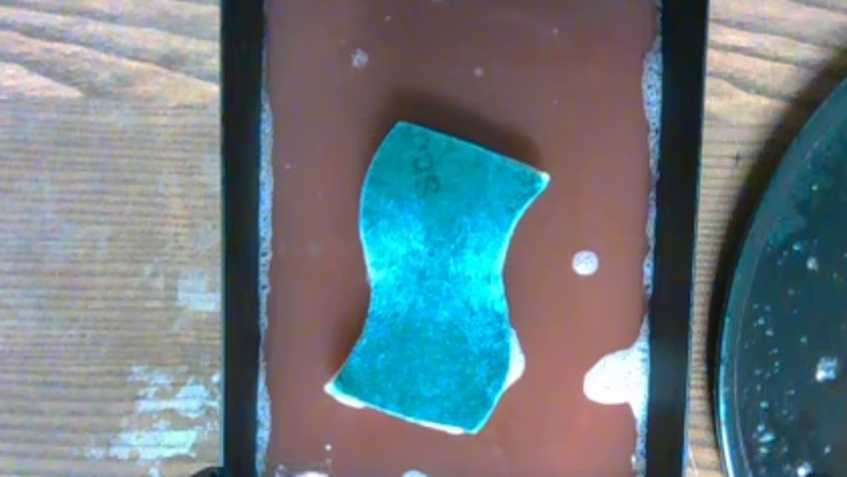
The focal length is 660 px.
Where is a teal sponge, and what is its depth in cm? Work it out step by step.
Position in the image: (437, 274)
Edges: (409, 421), (463, 141)
Apparent span = √((463 − 409)² + (421 − 141)²) = 285 px
True span ≈ 11.5 cm
Depth = focal length × true span / apparent span = 660 × 11.5 / 285 = 26.6 cm
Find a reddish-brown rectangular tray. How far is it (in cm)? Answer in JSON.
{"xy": [250, 314], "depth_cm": 27.5}
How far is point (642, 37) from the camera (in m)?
0.296
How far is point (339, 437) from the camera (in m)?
0.289
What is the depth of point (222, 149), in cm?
25.5
